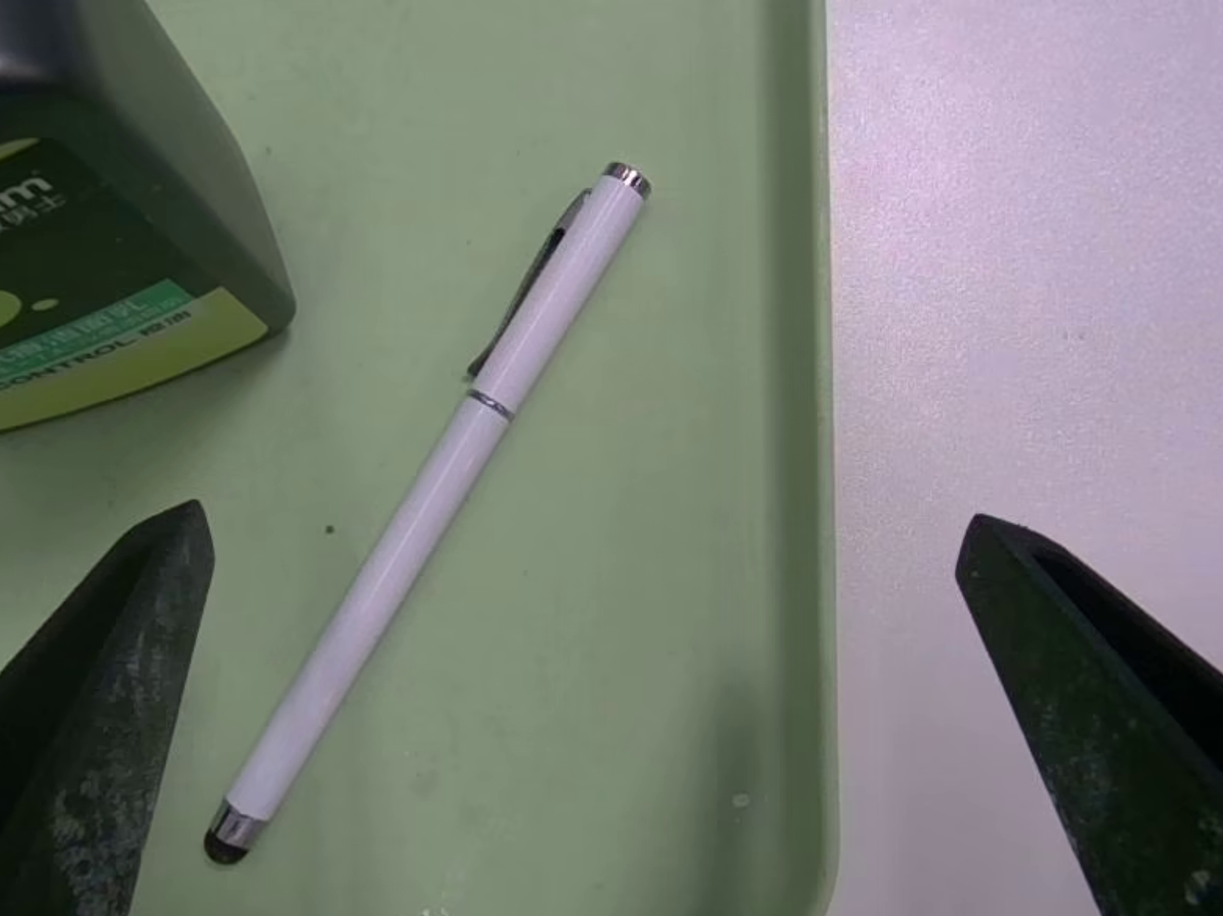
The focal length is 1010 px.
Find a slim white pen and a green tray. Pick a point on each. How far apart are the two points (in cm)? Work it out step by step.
Slim white pen: pixel (583, 245), depth ≈ 17.3 cm
Green tray: pixel (534, 879), depth ≈ 18.2 cm
Offset across the image ≈ 11.2 cm
Depth offset = 18.2 - 17.3 = 0.9 cm
Straight-line distance = sqrt(offset across the image^2 + depth offset^2) = sqrt(11.2^2 + 0.9^2) = 11.2 cm
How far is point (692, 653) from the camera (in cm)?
18.1
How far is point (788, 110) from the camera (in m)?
0.179
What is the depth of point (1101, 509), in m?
0.182
